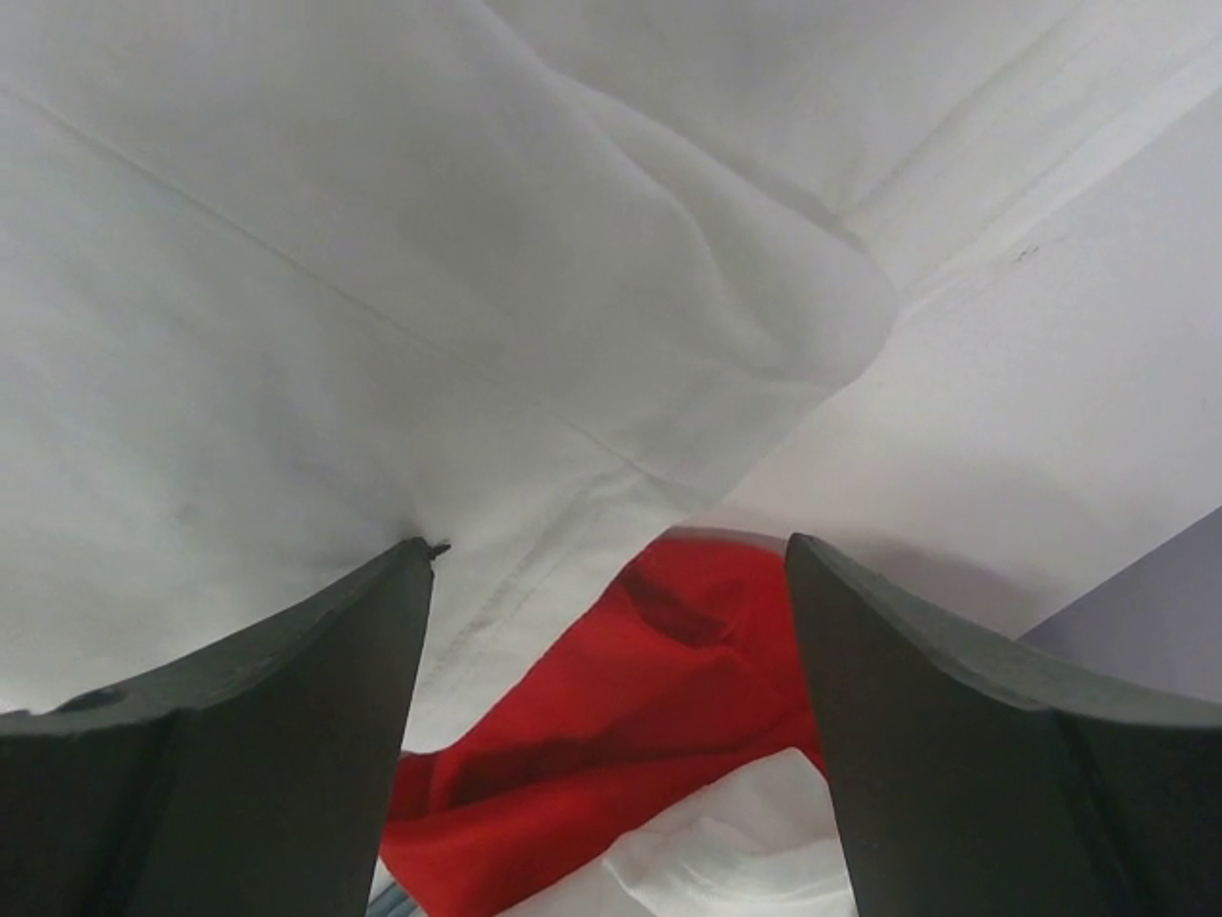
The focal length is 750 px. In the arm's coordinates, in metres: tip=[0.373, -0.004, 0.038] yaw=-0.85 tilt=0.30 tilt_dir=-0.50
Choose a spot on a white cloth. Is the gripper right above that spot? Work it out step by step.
White cloth: at (749, 849)
Where the gripper would land: (588, 507)
Gap right in the picture ≈ 0.020 m
Gap up in the picture ≈ -0.058 m
Picture right, in the arm's axes = (cos(yaw), sin(yaw)) = (cos(-0.85), sin(-0.85)) = (0.660, -0.751)
Picture up, in the arm's axes = (-sin(yaw), cos(yaw)) = (0.751, 0.660)
Move = gap right × picture right + gap up × picture up = 0.020 × (0.660, -0.751) + (-0.058) × (0.751, 0.660) = (-0.030, -0.053) m
New position = tip + move = (0.373, -0.004) + (-0.030, -0.053) = (0.343, -0.057) m
Length of the move = √((-0.030)² + (-0.053)²) = 0.061 m
Lined up (within 0.02 m)? 0.061 ≥ 0.02, so no
